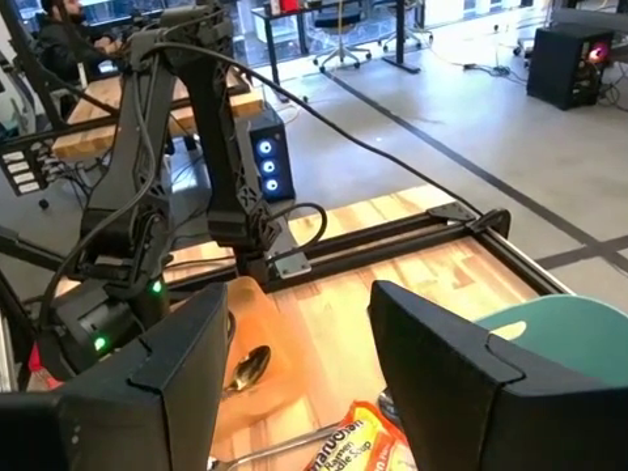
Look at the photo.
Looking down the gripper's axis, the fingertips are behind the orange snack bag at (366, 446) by 214mm.
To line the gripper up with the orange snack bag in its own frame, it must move 282mm down.
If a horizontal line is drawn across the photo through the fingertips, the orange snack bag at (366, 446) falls below it.
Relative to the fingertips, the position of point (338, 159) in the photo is higher.
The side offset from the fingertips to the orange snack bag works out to 85mm right.
